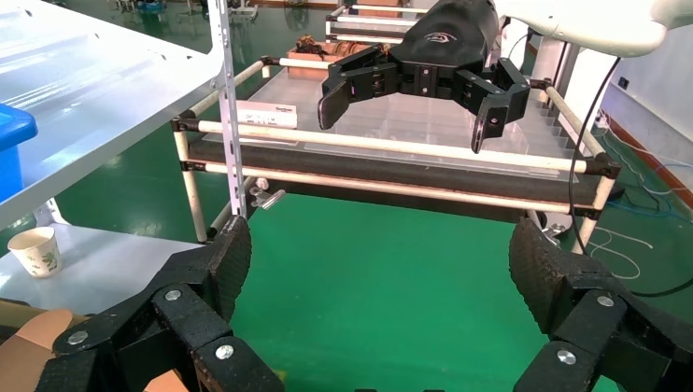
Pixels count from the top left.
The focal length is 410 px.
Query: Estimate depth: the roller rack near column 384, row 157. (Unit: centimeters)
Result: Somewhere near 103.6 cm.
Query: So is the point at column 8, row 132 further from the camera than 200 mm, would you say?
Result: yes
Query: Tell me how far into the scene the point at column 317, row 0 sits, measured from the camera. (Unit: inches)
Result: Somewhere near 184.6 in.
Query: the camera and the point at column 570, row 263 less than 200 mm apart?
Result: yes
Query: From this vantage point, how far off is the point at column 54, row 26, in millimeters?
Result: Estimated at 650 mm.
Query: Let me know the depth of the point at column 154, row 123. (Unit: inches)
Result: Estimated at 19.0 in.
